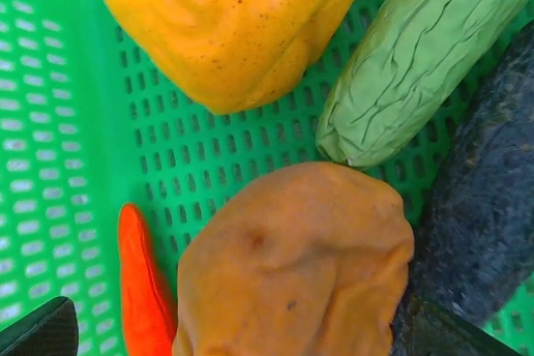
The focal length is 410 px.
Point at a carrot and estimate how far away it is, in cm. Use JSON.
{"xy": [145, 316], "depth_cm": 14.7}
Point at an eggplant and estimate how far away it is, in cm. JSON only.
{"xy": [507, 191], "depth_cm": 10.7}
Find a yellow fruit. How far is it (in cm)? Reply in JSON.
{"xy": [228, 5], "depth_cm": 9.5}
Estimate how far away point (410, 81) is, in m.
0.117
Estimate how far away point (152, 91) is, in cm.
17.0
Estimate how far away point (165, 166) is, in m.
0.168
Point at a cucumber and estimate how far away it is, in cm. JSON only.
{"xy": [435, 57], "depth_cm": 11.6}
